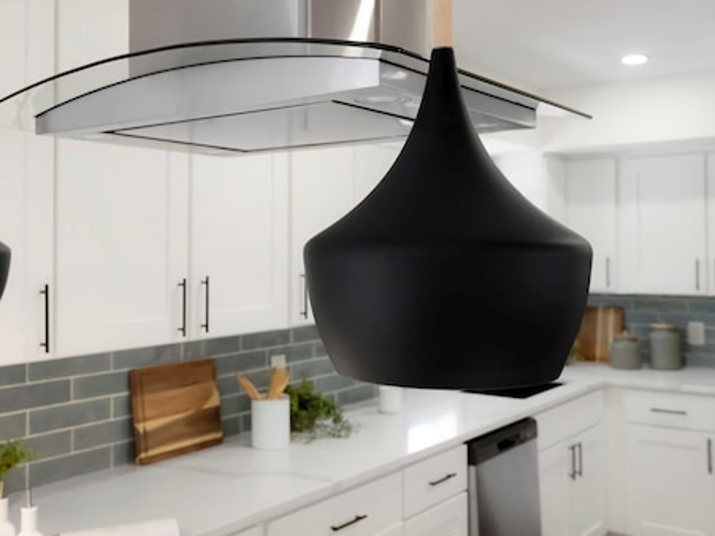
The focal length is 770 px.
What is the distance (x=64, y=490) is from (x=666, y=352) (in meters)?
3.40

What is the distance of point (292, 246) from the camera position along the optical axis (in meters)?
2.67

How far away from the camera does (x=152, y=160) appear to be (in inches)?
84.9

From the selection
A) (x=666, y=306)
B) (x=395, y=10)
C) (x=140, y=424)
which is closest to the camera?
(x=395, y=10)

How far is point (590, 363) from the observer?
4734mm

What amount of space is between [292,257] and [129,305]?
0.73 m

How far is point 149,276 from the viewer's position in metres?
2.15

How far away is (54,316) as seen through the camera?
74.0 inches

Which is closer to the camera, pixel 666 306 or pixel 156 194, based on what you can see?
pixel 156 194

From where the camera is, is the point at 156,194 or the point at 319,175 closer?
the point at 156,194

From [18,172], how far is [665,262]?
3550 millimetres

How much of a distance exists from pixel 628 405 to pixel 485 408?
114 cm

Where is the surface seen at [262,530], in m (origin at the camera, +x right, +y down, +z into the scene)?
(-0.26, 0.71, 2.05)

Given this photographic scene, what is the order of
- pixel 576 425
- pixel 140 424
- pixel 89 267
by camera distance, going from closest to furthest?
pixel 89 267 < pixel 140 424 < pixel 576 425

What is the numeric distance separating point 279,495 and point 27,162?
1112mm

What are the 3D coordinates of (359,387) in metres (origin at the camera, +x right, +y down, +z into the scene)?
(0.01, 0.55, 3.53)

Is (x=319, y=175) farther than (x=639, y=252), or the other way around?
(x=639, y=252)

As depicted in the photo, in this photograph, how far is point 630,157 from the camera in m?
4.47

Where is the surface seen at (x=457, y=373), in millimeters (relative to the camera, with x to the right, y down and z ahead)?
(61, 64, 475)

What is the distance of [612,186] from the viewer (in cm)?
452

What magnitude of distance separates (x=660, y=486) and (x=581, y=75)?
215cm

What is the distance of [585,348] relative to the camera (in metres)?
4.81

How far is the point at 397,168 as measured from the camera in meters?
0.52
